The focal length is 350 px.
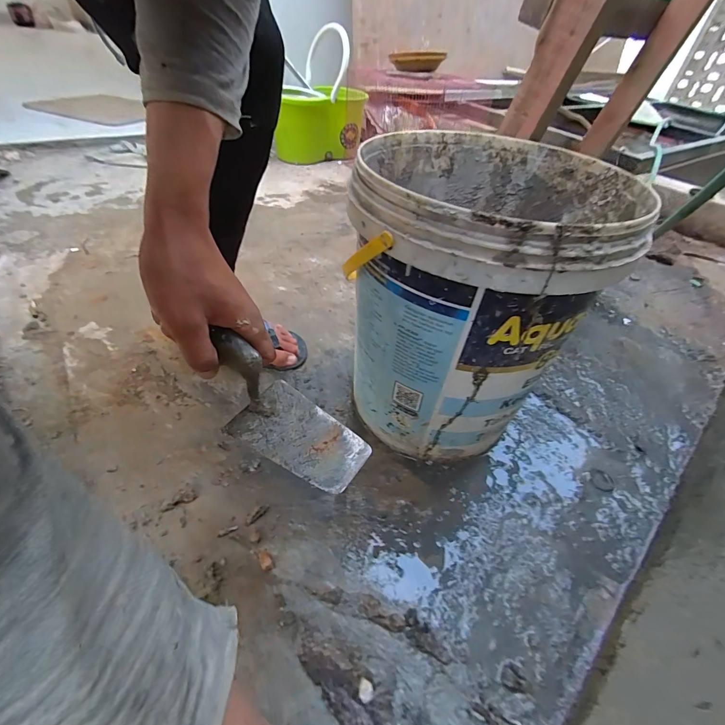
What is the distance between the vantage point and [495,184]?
498 millimetres

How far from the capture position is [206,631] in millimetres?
223

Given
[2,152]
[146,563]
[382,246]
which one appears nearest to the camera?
[146,563]

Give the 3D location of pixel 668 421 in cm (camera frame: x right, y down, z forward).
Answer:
(54.4, 10.5, 61.5)

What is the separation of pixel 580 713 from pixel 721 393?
637 mm

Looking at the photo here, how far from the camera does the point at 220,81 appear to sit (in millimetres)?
243

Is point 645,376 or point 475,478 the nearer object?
point 475,478

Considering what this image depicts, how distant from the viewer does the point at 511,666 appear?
364 millimetres

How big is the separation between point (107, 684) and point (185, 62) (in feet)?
1.171

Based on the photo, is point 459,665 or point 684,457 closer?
point 459,665

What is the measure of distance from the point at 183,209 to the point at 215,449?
380mm

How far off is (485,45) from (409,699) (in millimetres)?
2380

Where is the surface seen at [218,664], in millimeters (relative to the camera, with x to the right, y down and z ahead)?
(-88, 186, 218)

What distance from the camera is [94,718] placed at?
166 mm

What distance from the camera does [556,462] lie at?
1.760ft

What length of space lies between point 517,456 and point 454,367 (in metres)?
0.253

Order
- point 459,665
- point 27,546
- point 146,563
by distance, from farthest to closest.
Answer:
point 459,665 > point 146,563 > point 27,546

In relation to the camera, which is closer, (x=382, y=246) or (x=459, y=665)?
(x=382, y=246)

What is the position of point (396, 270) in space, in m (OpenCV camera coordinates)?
(0.034, -0.090, 0.339)

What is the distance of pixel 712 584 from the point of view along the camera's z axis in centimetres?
30.3

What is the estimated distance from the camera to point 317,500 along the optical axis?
18.72 inches

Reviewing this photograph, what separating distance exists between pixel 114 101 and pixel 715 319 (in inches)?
95.82

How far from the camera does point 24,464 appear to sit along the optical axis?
0.555ft
